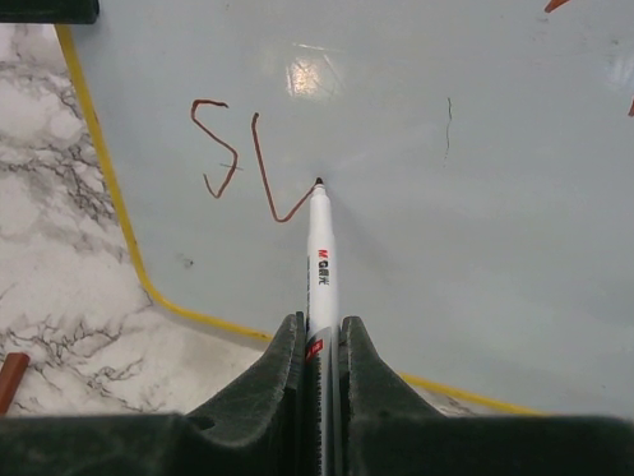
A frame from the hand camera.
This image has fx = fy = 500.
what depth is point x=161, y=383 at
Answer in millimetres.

296 mm

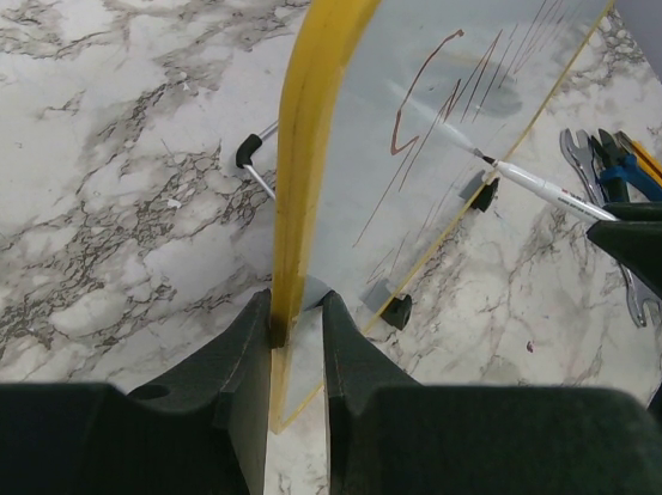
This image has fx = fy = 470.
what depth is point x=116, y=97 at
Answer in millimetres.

303 mm

